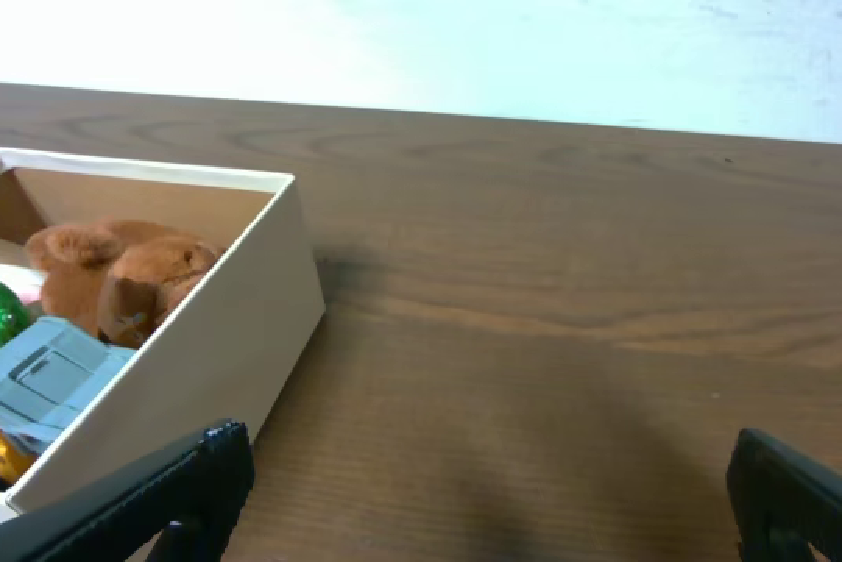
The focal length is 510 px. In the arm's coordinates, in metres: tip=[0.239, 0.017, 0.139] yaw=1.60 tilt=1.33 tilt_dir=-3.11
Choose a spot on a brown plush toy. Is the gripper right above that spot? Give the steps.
Brown plush toy: pixel (125, 266)
Spot straight below the gripper: below the image
Gap right in the image: about -0.175 m
Gap up in the image: about 0.140 m
Image right, in the arm's axes = (cos(yaw), sin(yaw)) = (cos(1.60), sin(1.60)) = (-0.029, 1.000)
Image up, in the arm's axes = (-sin(yaw), cos(yaw)) = (-1.000, -0.029)
Move = gap right * image right + gap up * image up = -0.175 * (-0.029, 1.000) + 0.140 * (-1.000, -0.029) = (-0.135, -0.179) m
New position = tip + move = (0.239, 0.017) + (-0.135, -0.179) = (0.104, -0.162) m
Distance to move = sqrt((-0.135)^2 + (-0.179)^2) = 0.224 m
Lined up (within 0.02 m)? 0.224 >= 0.02, so no
